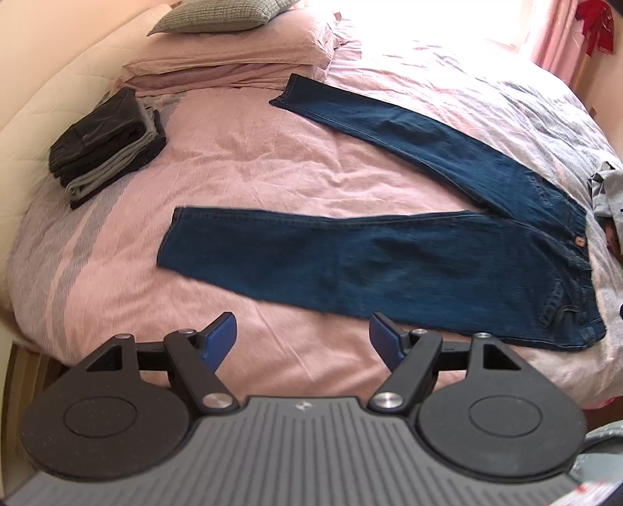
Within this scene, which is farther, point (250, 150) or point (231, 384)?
point (250, 150)

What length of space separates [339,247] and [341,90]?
0.488 meters

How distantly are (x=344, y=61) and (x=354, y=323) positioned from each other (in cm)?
87.2

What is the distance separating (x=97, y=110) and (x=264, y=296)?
0.706 meters

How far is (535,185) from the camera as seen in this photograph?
54.4 centimetres

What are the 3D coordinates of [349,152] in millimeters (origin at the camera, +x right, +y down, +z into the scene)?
(99, -217, 621)

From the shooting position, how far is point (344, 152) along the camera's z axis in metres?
0.622

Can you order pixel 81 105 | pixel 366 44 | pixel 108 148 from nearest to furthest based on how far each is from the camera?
pixel 108 148 < pixel 81 105 < pixel 366 44

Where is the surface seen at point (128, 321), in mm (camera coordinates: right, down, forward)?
(-302, 123, 423)

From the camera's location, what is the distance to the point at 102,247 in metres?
0.498

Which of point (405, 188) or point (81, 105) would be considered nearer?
point (405, 188)

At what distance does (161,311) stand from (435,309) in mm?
440

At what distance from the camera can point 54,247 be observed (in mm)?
502

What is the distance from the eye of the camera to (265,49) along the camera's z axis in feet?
2.221

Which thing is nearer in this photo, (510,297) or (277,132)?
(510,297)

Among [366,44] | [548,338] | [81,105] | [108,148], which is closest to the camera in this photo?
[548,338]

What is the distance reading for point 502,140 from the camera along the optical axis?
0.634 metres

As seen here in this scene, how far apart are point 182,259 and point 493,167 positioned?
0.705 m

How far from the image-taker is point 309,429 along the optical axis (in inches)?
2.08

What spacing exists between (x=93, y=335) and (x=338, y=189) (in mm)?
551

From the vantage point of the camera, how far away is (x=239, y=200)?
1.740 feet

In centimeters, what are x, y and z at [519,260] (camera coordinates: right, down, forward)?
(40.3, 2.2, 43.9)

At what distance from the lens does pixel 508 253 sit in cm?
44.9
